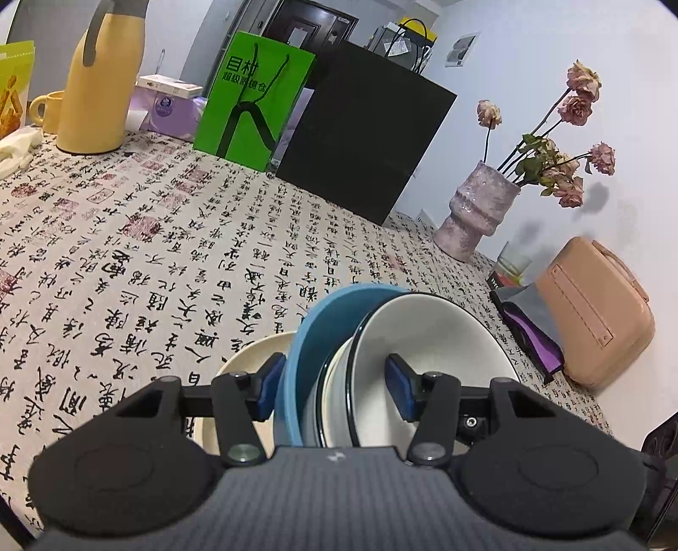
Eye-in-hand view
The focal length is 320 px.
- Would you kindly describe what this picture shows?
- A black gripper with blue-tipped fingers is at a stack of bowls and plates on a table covered in a cloth printed with Chinese characters, with a yellow thermos, a green bag, a vase of pink flowers and a tan case around it.
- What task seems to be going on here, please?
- Handling or stacking dishes
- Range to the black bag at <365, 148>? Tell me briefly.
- Roughly 613 millimetres from the viewpoint.
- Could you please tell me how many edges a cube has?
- Twelve edges
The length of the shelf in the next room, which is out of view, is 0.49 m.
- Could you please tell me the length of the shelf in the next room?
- The shelf in the next room is 0.49 m long.
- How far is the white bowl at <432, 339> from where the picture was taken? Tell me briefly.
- 164 millimetres from the camera.
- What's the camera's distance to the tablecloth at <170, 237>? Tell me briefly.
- Around 350 millimetres.
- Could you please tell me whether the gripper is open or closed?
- The gripper is partly open, with its fingers spread apart around the dishes.
